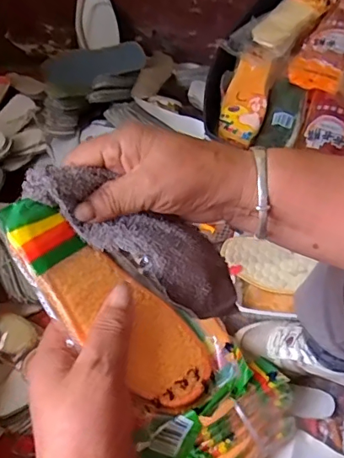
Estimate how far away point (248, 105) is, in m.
0.72
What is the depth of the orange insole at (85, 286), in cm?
30.1
